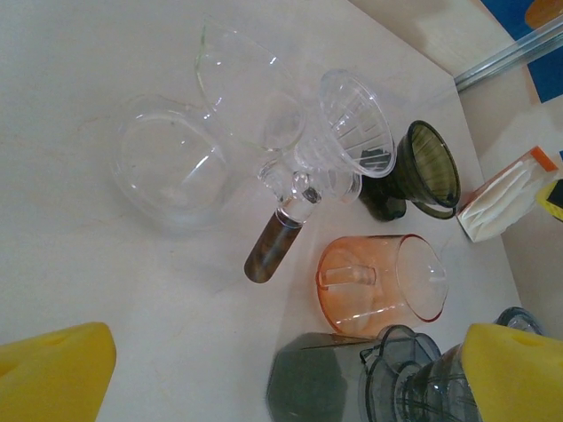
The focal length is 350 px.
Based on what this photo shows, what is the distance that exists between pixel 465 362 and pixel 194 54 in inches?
12.60

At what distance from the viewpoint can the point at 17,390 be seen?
2.47 inches

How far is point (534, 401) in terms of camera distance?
6.8 cm

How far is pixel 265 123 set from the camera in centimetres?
35.2

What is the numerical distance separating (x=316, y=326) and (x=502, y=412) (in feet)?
0.810

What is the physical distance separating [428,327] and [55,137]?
1.418ft

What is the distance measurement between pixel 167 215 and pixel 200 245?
0.033 meters

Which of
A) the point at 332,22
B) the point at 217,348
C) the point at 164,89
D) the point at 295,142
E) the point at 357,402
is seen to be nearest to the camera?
the point at 357,402

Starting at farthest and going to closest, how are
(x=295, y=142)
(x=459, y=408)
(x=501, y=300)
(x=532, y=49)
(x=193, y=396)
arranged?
(x=532, y=49) > (x=501, y=300) > (x=295, y=142) > (x=193, y=396) > (x=459, y=408)

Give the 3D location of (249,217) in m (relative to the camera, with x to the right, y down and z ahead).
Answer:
(-0.028, 0.005, 0.305)

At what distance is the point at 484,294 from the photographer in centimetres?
56.0

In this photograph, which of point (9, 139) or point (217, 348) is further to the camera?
point (217, 348)

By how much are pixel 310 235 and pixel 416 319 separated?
0.401 ft

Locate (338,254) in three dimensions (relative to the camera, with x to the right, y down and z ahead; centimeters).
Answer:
(5.3, 4.0, 32.1)

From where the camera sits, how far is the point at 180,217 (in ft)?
0.864

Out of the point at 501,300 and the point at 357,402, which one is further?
the point at 501,300

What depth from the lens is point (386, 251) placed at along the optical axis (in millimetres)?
285

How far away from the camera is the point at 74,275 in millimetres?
208

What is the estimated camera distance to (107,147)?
24.3 cm

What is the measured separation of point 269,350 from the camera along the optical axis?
278 mm

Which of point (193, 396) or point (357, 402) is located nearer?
point (357, 402)

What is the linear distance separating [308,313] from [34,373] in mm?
266

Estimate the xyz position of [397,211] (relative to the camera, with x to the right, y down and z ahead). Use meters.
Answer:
(0.145, 0.001, 0.436)
